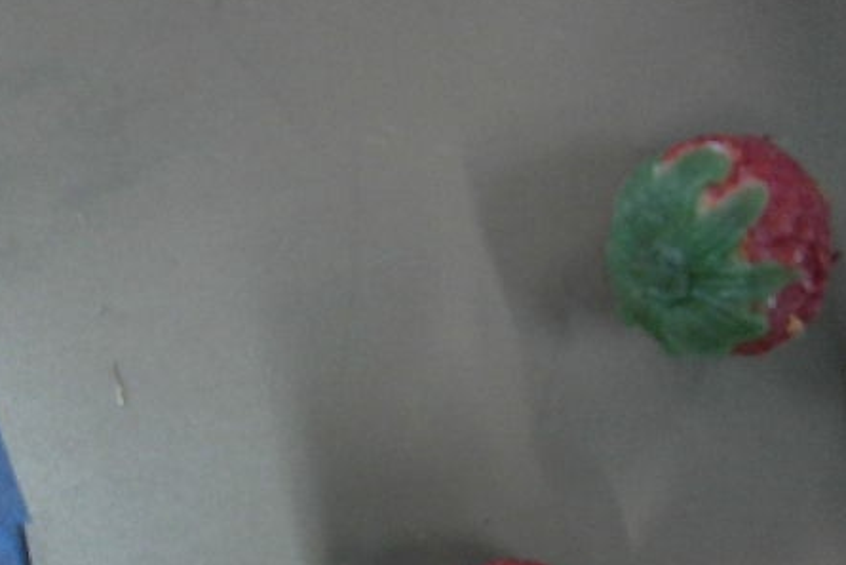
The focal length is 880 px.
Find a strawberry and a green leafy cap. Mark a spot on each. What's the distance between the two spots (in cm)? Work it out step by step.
Strawberry: at (719, 244), depth ≈ 11.4 cm
Green leafy cap: at (685, 286), depth ≈ 11.8 cm
Offset in the image plane ≈ 0.6 cm
Depth offset = 11.8 − 11.4 = 0.4 cm
Straight-line distance = √(offset in the image plane² + depth offset²) = √(0.6² + 0.4²) = 0.7 cm
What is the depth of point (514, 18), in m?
0.136
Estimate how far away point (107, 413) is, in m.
0.141
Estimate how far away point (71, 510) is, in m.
0.143
